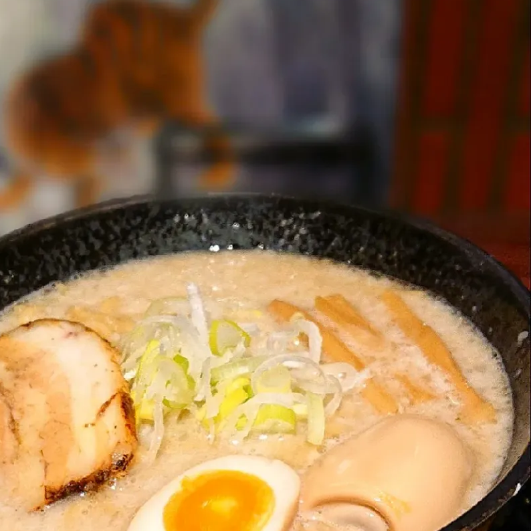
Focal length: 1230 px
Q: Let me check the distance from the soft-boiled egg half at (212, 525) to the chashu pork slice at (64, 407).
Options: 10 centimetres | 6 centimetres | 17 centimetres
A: 6 centimetres
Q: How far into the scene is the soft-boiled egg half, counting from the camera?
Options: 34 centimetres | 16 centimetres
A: 34 centimetres
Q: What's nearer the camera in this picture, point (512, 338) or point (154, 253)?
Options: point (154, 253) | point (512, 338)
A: point (512, 338)
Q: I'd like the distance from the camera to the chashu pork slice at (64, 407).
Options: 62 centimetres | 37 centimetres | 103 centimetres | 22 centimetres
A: 37 centimetres
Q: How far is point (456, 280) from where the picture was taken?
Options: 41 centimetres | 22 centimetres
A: 41 centimetres
